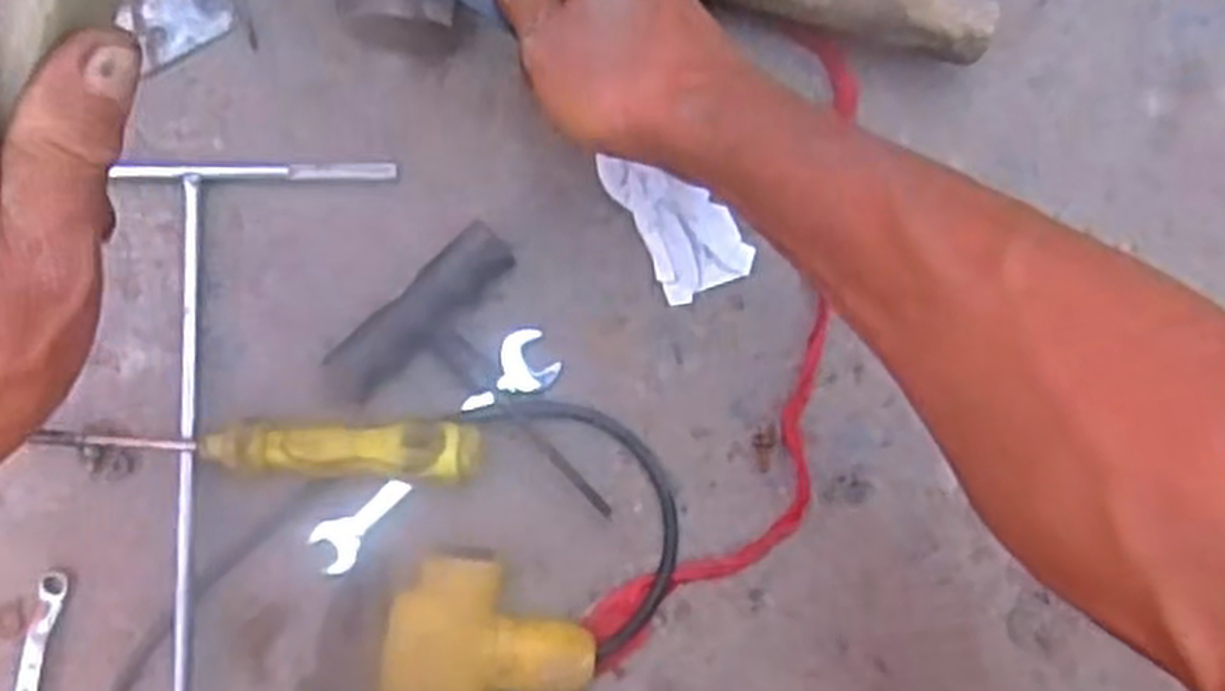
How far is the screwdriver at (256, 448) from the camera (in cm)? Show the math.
Edge pixels: (29, 442), (483, 442)
True size parallel to the image plane ≈ 19.6 cm
Apparent size = 483 − 29 = 454 px
Focal length ≈ 1120 px
Distance from the camera = focal length × true size ÷ apparent size = 1120 × 19.6 ÷ 454 = 48.4 cm
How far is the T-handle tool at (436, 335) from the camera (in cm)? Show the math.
Edge pixels: (487, 227), (596, 511)
True size parallel to the image plane ≈ 13.6 cm
Apparent size = √((596 − 487)² + (511 − 227)²) = 304 px
Distance from the camera = focal length × true size ÷ apparent size = 1120 × 13.6 ÷ 304 = 50.1 cm
